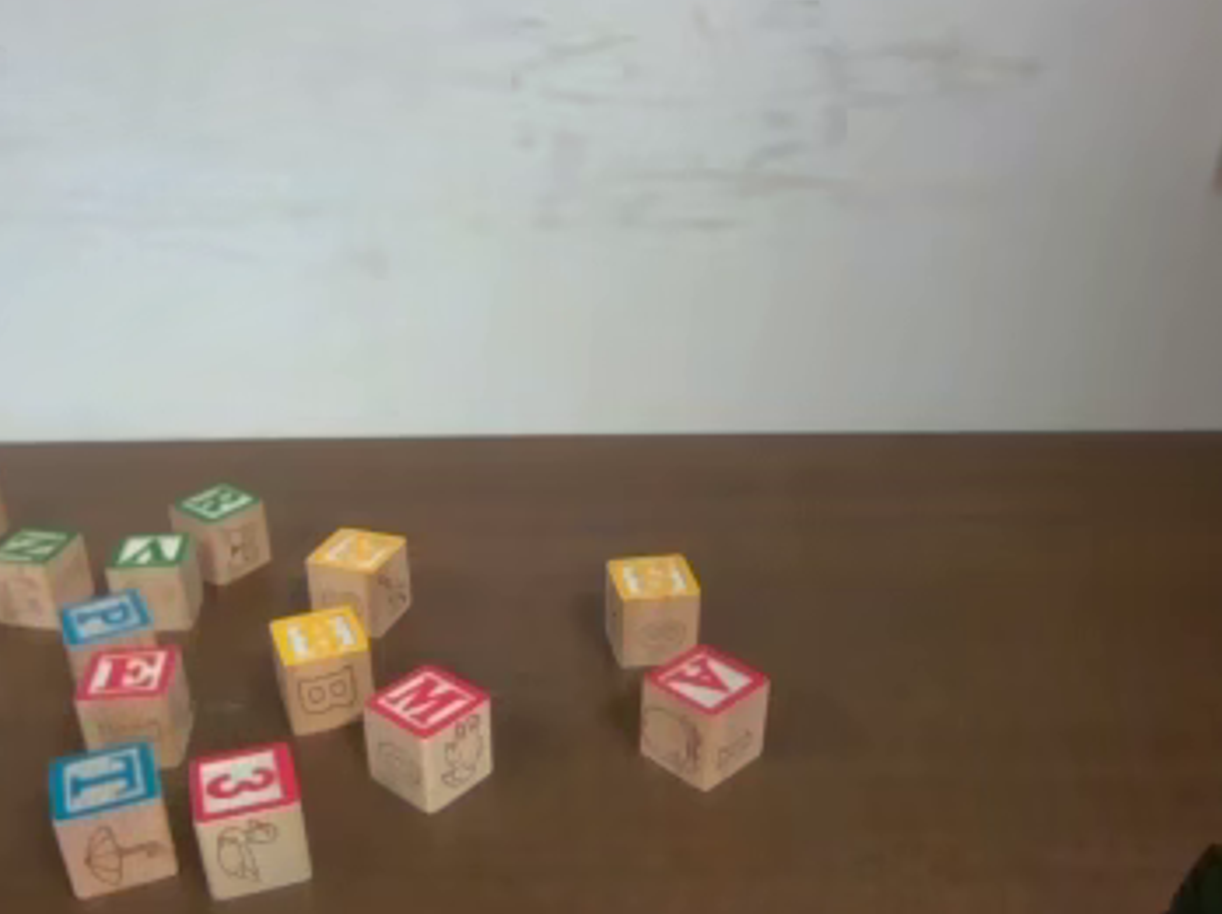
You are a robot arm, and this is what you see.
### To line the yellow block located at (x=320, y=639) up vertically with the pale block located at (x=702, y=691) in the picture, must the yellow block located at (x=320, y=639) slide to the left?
no

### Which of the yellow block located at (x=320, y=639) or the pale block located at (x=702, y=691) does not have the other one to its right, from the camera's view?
the pale block

